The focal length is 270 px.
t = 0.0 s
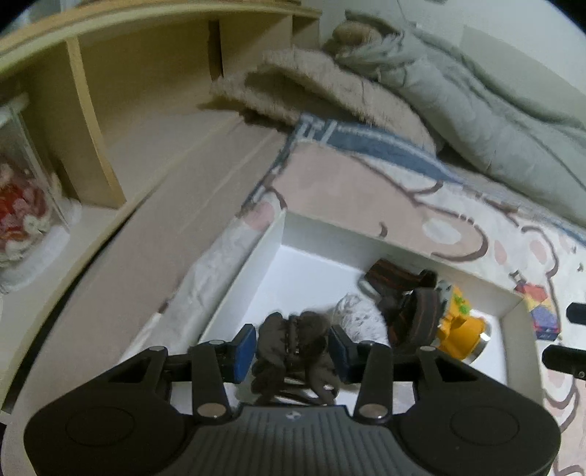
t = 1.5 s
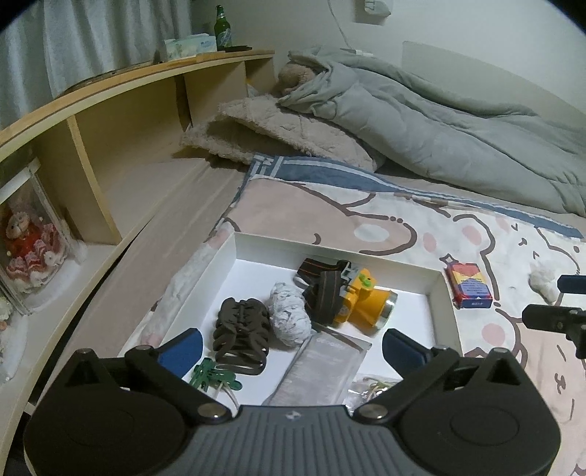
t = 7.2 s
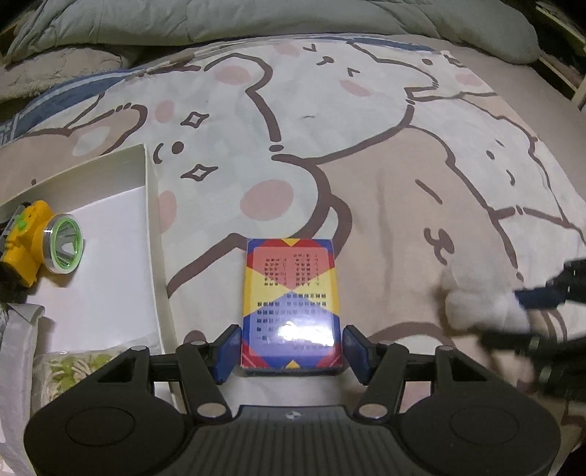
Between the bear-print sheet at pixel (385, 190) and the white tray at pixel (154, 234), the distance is 19.8 centimetres.
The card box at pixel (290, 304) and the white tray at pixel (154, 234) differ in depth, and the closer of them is the card box.
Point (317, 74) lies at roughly 31.2 centimetres from the camera.
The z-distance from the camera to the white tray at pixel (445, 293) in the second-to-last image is 33.1 centimetres.
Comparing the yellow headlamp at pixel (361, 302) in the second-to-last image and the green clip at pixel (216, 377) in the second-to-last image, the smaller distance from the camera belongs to the green clip.
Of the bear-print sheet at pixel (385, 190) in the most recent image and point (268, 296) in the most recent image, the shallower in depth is point (268, 296) in the most recent image.
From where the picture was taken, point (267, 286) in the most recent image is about 16.1 centimetres away.
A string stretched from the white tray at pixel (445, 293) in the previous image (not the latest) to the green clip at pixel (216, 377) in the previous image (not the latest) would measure 30.6 centimetres.
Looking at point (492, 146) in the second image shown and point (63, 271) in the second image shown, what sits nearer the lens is point (63, 271) in the second image shown.
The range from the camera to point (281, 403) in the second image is 24.2 centimetres.
